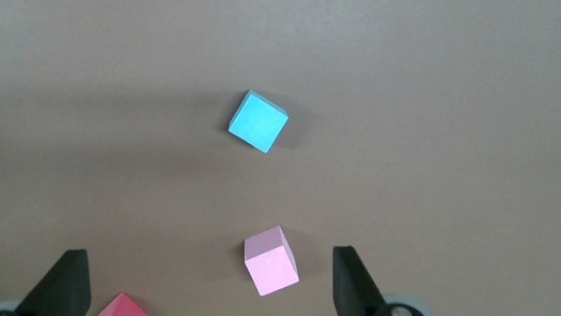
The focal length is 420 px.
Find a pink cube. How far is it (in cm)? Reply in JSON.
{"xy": [269, 258], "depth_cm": 57.8}
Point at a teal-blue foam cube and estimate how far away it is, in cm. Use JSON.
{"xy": [260, 120], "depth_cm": 55.7}
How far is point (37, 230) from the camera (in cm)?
64.1
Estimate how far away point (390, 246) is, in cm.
64.0
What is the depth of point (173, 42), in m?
0.600
